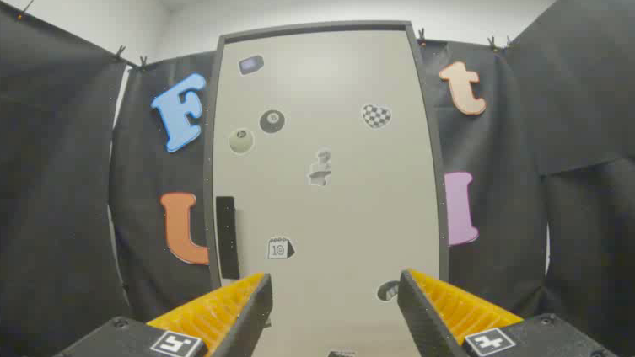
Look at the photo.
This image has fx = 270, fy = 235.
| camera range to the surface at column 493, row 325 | 7.1 centimetres |
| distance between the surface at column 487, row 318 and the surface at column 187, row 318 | 11.9 centimetres |
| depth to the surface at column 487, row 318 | 7.6 centimetres |
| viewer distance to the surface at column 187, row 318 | 8.7 centimetres |
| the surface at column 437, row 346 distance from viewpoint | 7.8 centimetres |
